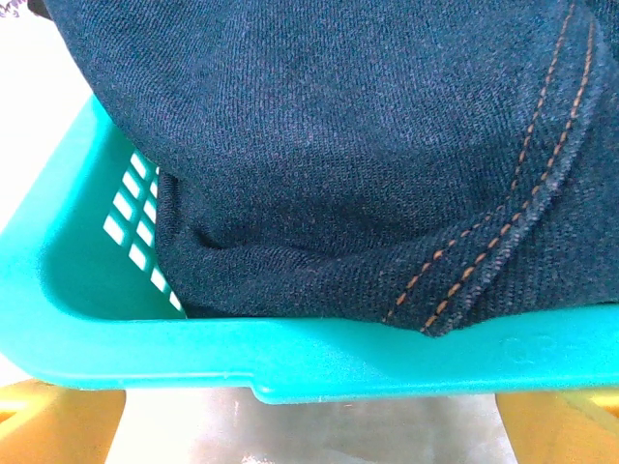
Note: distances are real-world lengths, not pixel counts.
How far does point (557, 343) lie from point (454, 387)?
0.079 ft

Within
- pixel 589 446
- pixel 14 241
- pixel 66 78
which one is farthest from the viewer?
pixel 66 78

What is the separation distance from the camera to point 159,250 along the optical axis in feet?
0.41

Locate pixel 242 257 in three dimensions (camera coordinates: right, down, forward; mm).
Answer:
(-18, 6, 101)

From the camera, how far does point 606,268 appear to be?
8.1 centimetres

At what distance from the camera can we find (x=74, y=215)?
10.0 centimetres

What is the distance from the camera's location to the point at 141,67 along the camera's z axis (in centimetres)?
11.2

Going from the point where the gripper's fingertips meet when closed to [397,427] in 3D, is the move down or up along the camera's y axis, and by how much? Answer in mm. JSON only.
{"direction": "down", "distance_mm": 46}

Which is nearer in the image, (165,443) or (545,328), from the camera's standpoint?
(545,328)

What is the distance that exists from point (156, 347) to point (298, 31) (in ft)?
0.30

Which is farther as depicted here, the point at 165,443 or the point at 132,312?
the point at 165,443

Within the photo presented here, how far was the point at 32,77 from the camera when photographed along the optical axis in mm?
367

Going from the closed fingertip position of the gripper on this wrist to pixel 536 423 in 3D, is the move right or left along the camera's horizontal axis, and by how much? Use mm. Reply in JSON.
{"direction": "right", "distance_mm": 47}

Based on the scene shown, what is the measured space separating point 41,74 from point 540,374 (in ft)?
1.54

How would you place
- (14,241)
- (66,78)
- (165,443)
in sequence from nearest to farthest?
(14,241), (165,443), (66,78)

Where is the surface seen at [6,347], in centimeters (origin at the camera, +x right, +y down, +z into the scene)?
(-5.8, 2.1, 7.3)

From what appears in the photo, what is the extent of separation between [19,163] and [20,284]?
254mm

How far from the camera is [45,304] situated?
79 mm

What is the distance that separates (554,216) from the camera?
8.2 cm

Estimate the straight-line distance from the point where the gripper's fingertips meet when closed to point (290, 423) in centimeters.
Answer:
8.1

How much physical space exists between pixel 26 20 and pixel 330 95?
44.2 cm

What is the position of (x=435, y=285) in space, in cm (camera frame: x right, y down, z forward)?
(2.6, 1.0, 7.8)

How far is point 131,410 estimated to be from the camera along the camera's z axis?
6.43 inches

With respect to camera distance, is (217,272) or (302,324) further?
(217,272)

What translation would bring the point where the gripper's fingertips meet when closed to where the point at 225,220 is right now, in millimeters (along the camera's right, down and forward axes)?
(-24, -40, 13)

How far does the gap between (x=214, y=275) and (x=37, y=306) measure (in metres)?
0.04

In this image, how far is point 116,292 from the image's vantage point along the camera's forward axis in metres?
0.11
